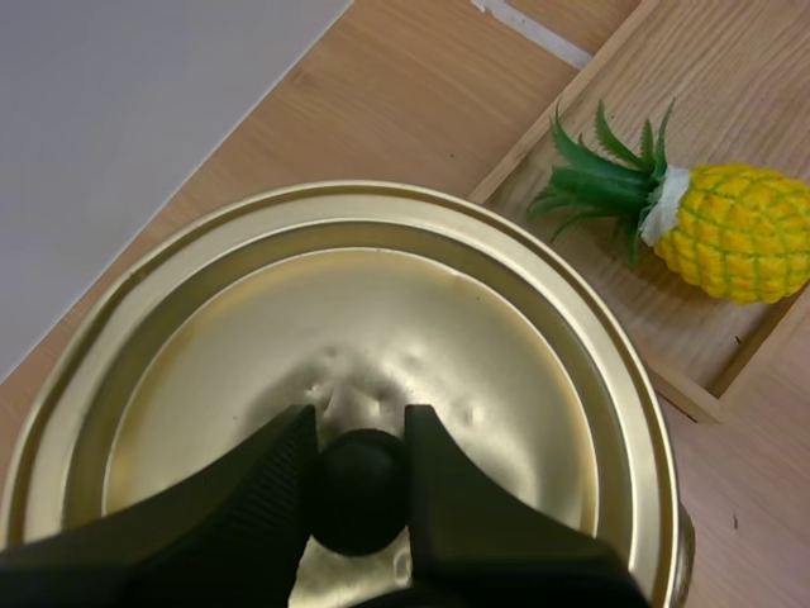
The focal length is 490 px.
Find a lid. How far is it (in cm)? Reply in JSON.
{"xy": [358, 300], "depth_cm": 14.6}
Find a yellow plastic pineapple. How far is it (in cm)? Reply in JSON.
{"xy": [727, 224], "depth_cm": 20.1}
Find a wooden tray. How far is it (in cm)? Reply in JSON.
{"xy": [729, 57], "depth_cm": 27.1}
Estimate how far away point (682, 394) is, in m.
0.228
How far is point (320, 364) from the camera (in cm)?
14.4
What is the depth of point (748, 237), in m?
0.199
